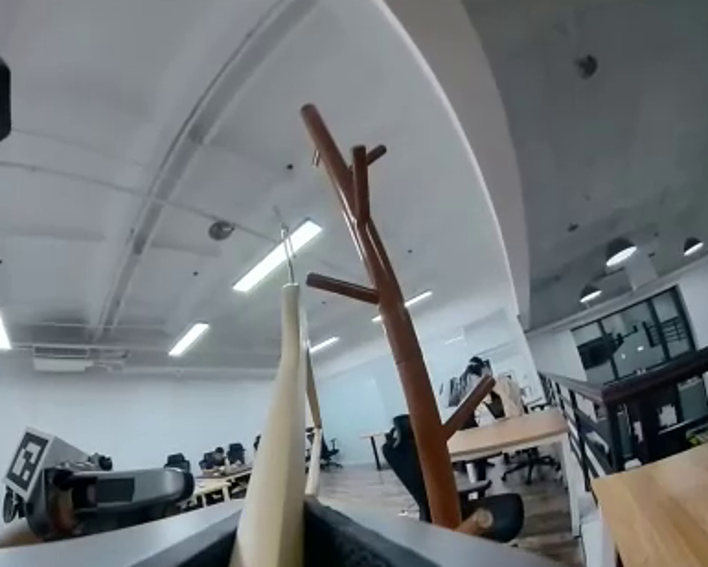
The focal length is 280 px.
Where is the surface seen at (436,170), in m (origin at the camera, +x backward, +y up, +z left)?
(-3.315, 1.323, -0.973)

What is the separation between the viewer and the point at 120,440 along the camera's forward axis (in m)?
3.06

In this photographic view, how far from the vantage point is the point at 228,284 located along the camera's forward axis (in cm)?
398.8

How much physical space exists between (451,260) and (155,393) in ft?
20.02

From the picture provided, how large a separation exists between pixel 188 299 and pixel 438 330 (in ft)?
15.37

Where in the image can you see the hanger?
[274, 494]

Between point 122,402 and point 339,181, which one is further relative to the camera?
point 122,402

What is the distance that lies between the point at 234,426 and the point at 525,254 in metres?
5.65

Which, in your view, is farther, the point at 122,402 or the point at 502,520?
the point at 122,402

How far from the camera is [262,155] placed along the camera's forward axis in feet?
8.08

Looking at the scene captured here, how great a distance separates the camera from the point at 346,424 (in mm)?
5125

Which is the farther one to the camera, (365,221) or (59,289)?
(59,289)

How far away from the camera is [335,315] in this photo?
5.80m

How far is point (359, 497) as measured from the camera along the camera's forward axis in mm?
3095

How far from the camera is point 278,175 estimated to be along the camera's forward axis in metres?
2.73

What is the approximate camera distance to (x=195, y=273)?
346.3 cm

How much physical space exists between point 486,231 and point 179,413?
20.884 ft

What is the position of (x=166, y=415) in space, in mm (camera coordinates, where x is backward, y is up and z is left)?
(-3924, -2306, 3411)
